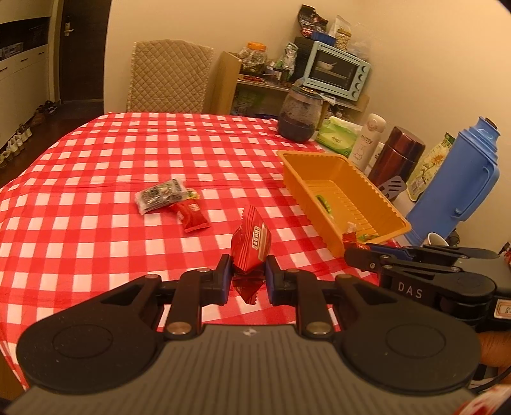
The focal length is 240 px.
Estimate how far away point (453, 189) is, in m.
0.38
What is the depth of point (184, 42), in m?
1.01
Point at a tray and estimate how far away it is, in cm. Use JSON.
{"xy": [355, 200], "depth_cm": 53.2}
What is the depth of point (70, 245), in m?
0.28
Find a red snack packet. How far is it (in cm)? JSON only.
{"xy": [251, 242], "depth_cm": 14.4}
